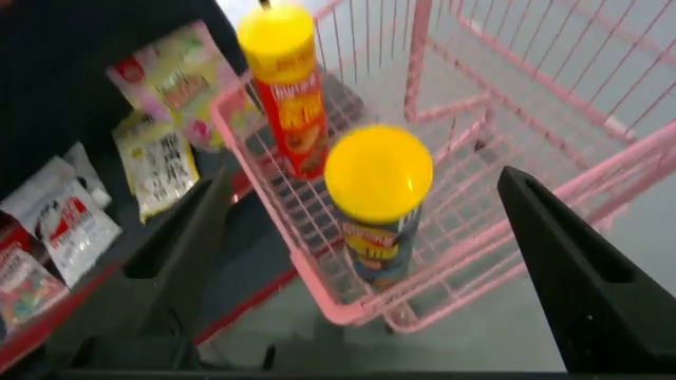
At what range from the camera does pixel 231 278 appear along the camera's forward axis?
0.990 meters

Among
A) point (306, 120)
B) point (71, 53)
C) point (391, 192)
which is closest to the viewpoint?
point (391, 192)

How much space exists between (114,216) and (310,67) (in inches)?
21.63

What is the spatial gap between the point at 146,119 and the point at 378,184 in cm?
66.2

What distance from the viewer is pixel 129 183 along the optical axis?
667mm

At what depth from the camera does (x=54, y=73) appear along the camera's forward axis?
625 mm

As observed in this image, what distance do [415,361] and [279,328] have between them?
14.86 inches

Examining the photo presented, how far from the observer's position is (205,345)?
1.022 metres

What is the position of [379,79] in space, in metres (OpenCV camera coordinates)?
(0.160, -0.400, 1.187)

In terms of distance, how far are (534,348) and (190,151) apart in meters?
0.911

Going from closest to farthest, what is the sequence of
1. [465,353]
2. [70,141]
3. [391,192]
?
1. [391,192]
2. [70,141]
3. [465,353]

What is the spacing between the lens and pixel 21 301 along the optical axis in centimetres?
65.6

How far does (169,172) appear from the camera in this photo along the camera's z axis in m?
0.640

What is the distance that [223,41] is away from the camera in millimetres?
732

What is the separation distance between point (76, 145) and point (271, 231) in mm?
495

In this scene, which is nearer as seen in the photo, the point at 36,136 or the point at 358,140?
the point at 358,140

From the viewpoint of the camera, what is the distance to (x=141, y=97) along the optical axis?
54.8 cm

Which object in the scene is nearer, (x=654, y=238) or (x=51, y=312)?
(x=51, y=312)

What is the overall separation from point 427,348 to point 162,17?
94.7cm

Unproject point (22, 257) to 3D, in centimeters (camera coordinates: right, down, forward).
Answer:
(-57.8, 11.1, 65.8)

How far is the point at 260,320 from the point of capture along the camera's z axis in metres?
1.005

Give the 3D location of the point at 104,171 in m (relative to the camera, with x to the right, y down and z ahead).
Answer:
(-0.466, -0.052, 0.712)

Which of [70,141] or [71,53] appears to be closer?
[71,53]
